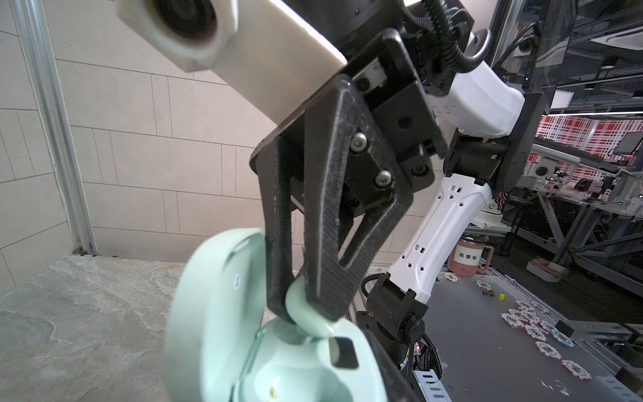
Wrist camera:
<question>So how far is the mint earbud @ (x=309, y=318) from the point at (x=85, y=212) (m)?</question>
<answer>0.842 metres</answer>
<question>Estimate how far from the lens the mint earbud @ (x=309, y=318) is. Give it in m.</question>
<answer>0.071 metres</answer>
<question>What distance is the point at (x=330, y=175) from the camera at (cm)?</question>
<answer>8.5 centimetres</answer>
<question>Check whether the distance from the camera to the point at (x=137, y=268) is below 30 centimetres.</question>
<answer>no</answer>
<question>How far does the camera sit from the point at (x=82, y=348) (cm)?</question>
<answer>38.3 centimetres</answer>
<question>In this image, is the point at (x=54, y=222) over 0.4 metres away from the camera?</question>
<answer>yes</answer>
